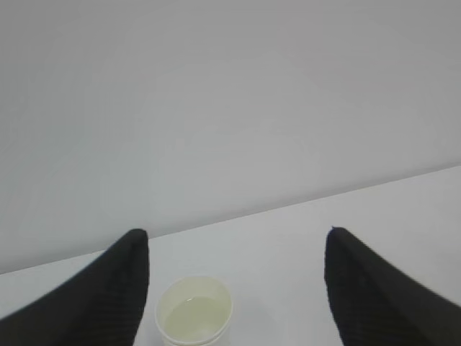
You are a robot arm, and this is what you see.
pre-approach fingertip alignment for the cup: 3.9 centimetres left, 18.9 centimetres down.
the cup depth value: 35.5 centimetres.
